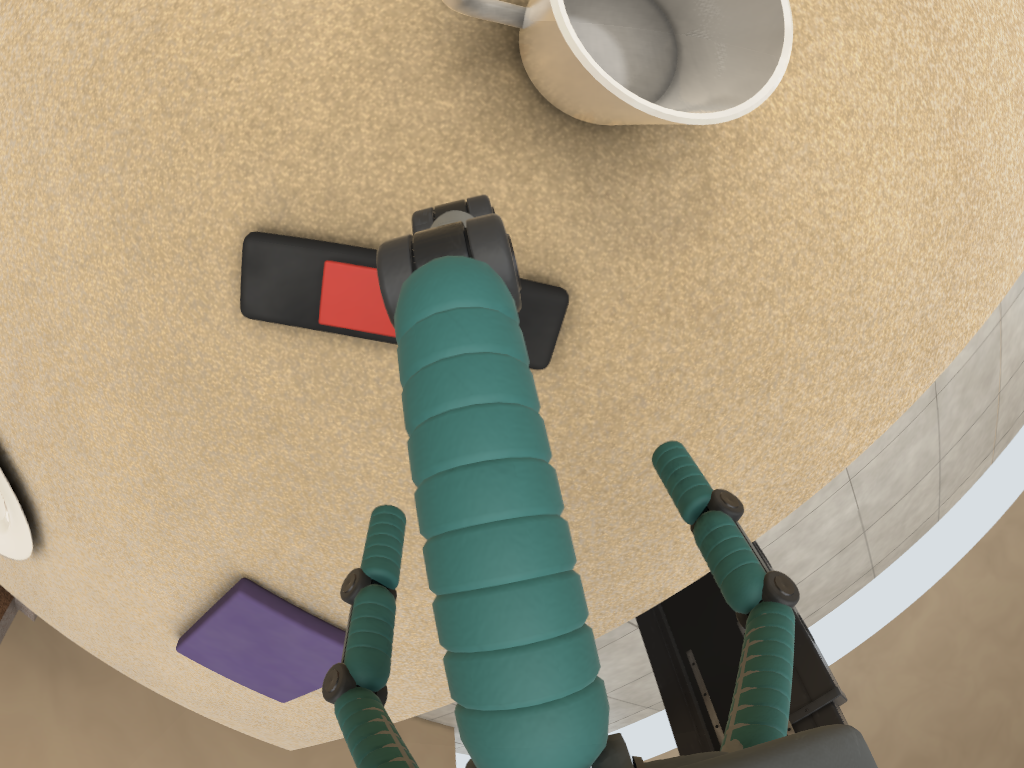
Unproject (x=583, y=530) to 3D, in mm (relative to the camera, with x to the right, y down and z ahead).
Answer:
(56, 115, 347)

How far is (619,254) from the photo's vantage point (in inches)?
9.60

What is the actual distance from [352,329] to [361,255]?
3.9 centimetres

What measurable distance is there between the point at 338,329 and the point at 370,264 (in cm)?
4.0

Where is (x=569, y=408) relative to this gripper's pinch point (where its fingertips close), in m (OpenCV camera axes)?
(0.037, 0.002, 0.114)

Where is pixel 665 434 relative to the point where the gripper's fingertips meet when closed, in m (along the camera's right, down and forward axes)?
(0.107, 0.022, 0.133)

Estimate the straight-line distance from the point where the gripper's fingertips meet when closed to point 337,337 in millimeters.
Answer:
130

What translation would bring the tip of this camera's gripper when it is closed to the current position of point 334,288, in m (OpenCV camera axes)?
(-0.089, -0.062, 0.044)

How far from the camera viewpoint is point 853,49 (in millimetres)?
183

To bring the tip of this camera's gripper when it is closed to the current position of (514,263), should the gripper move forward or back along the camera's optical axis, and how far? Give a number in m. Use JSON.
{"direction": "back", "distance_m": 0.115}

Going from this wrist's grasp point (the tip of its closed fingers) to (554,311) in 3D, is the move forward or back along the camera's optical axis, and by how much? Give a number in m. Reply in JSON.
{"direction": "forward", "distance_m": 0.066}

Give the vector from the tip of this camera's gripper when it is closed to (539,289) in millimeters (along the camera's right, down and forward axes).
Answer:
(15, -62, 62)

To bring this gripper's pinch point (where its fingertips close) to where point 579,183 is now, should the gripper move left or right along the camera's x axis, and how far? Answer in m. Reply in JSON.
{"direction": "right", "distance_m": 0.036}

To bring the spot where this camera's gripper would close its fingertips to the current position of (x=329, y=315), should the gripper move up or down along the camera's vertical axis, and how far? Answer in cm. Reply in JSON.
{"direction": "up", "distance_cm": 4.9}

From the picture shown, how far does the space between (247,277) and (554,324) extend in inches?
6.60

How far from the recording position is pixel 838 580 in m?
1.94

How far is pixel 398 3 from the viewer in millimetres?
167

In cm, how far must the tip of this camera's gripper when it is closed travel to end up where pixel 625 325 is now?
12.2

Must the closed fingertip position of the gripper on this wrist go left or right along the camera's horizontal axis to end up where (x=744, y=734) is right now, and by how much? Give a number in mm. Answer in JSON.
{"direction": "right", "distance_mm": 53}

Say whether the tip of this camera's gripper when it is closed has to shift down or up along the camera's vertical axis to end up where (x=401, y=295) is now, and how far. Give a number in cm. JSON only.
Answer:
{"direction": "up", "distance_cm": 2.4}
